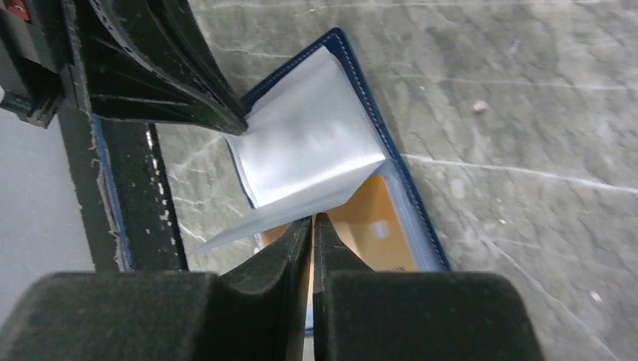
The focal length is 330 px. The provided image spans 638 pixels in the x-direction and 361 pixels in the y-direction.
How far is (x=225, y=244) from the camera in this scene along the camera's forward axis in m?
0.235

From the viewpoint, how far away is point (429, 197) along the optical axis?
0.556ft

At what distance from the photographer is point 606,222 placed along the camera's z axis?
0.138 meters

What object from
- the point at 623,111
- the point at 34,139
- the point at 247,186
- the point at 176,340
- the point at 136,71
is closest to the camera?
the point at 176,340

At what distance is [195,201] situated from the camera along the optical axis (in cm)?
24.4

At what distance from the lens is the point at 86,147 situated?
29.1 cm

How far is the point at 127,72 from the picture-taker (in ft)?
0.504

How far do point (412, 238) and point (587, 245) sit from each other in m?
0.075

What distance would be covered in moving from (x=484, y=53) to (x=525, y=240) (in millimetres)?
90

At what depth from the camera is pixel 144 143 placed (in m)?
0.263

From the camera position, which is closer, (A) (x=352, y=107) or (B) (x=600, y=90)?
(B) (x=600, y=90)

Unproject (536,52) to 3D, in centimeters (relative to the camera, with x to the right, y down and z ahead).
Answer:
(9.3, -5.6, 14.3)

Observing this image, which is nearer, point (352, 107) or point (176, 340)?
point (176, 340)

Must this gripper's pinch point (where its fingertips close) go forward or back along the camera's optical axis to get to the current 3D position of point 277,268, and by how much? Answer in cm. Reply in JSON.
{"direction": "back", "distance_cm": 6.7}

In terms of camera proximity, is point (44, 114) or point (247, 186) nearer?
point (44, 114)

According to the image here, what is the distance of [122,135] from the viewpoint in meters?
0.273

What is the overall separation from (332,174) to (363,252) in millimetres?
47

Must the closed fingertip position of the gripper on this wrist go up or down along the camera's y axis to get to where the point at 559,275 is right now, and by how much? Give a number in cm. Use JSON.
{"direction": "down", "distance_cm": 2.6}

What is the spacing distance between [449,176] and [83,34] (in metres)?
0.167

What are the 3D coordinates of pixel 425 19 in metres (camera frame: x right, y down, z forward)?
(0.050, -0.079, 0.162)

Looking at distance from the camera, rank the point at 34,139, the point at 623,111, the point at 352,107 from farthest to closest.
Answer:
the point at 34,139
the point at 352,107
the point at 623,111

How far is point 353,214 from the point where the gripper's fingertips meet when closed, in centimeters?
3.0

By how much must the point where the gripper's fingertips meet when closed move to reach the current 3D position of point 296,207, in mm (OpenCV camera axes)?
(-10, -2, 37)

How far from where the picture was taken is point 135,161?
0.270 metres

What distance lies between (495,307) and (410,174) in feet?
0.476

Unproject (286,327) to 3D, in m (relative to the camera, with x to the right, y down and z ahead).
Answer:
(-0.008, 0.029, 0.064)

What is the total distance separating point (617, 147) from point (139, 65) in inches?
8.31
